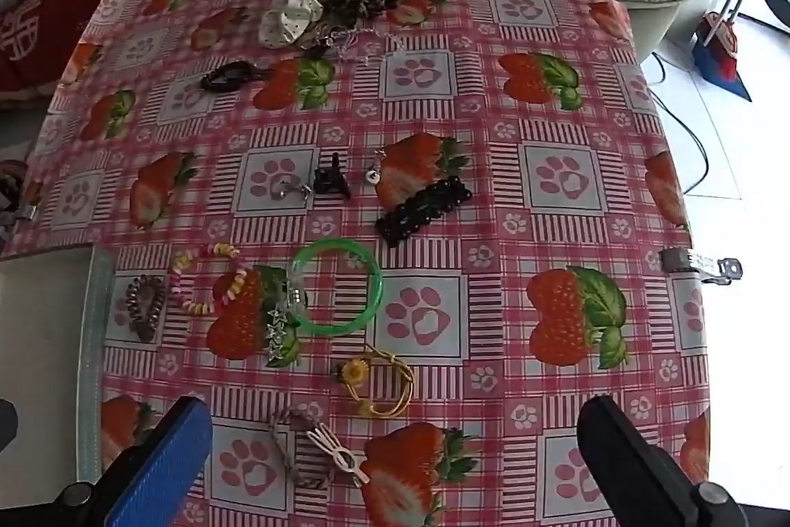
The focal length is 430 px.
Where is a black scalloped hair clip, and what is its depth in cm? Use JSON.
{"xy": [448, 192], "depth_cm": 34.9}
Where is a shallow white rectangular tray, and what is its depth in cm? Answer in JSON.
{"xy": [42, 304], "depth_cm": 35.1}
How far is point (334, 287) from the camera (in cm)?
33.9
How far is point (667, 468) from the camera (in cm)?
7.0
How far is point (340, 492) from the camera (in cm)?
28.9
